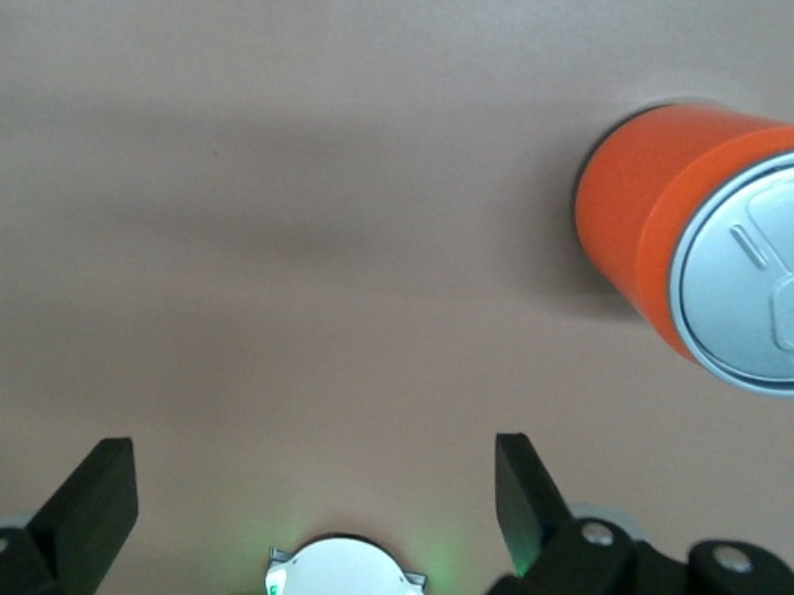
Wrist camera up/down from the tool axis toward the orange can	up
gripper advance to level with the orange can	21.3 cm
left or right from the jaws to the orange can	right
